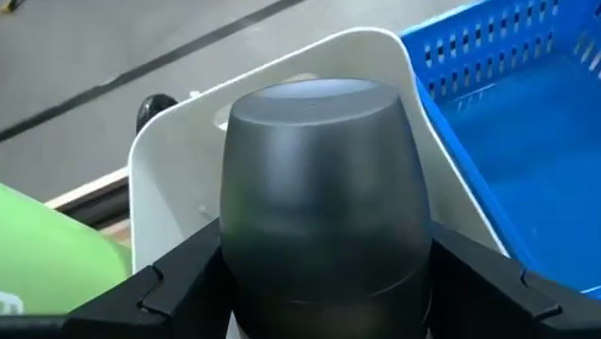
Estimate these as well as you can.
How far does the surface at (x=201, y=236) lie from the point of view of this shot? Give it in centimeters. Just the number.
8.9
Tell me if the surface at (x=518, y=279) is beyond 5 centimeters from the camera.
Yes.
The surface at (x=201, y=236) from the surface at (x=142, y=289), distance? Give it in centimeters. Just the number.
2.5
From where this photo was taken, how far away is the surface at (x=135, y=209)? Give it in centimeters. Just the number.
17.4
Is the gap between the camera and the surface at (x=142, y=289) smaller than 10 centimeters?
Yes.
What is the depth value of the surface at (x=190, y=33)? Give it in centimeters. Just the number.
178.5
